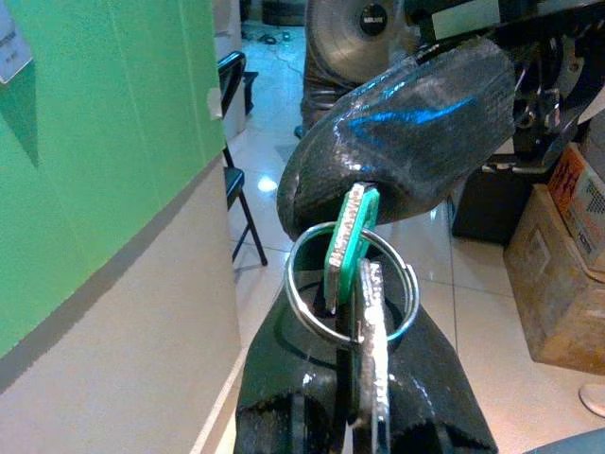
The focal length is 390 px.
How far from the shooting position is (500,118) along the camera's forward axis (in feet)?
0.305

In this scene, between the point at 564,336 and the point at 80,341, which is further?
the point at 564,336

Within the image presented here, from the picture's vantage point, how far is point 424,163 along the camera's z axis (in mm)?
86

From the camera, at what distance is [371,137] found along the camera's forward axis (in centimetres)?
8.2

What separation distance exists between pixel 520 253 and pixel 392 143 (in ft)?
4.208

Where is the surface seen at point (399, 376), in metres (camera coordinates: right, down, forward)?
(0.015, 0.024, 0.063)

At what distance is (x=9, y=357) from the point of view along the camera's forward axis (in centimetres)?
32.0

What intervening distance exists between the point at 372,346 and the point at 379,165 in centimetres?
3.8

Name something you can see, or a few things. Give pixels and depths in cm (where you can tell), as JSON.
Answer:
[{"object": "key ring", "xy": [351, 285]}, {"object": "silver key", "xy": [373, 359], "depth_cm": 6.2}, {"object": "green key", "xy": [342, 248], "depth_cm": 7.1}]

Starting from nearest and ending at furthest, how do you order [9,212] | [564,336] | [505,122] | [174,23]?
[505,122] < [9,212] < [174,23] < [564,336]

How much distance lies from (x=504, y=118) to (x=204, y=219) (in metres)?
0.577

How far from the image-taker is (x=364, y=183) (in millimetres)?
80

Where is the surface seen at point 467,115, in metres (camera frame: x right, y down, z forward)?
(0.037, -0.027, 0.089)

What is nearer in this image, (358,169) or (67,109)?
(358,169)

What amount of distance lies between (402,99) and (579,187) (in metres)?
1.120

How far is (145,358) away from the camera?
1.733 ft

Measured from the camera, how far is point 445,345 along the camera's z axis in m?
0.072

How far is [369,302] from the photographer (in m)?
0.066
